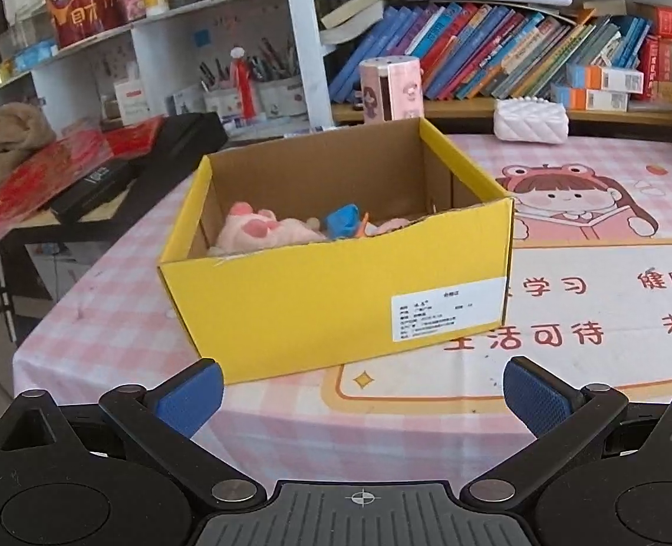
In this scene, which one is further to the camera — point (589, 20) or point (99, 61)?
point (99, 61)

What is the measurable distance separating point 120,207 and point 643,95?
3.225 feet

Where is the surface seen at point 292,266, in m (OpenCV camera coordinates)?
(-0.028, -0.004, 0.279)

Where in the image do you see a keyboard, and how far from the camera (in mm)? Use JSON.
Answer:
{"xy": [69, 197], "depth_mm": 660}

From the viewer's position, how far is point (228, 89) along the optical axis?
0.945m

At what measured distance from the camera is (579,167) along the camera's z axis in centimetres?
56.4

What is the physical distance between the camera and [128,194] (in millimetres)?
677

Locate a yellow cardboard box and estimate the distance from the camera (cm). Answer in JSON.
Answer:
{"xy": [340, 303], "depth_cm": 30.2}

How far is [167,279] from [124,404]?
0.199m

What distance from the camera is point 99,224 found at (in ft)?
2.130

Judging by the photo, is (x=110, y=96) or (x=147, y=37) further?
(x=110, y=96)

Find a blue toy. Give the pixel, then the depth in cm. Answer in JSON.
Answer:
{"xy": [344, 219], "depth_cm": 42.0}

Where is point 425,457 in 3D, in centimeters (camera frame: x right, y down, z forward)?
(6.2, 13.3, 29.1)

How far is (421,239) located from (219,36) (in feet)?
3.276

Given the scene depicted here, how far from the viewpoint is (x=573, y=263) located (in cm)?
39.2

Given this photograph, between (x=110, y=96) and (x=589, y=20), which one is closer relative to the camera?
(x=589, y=20)

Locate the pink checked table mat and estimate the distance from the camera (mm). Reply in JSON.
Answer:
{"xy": [629, 214], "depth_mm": 445}

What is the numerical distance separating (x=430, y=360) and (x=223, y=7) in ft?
3.424

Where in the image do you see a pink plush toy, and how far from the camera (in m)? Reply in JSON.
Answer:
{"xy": [257, 229], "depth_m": 0.365}

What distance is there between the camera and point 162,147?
2.529 ft

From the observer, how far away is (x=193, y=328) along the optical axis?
0.301m

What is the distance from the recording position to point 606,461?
0.059m
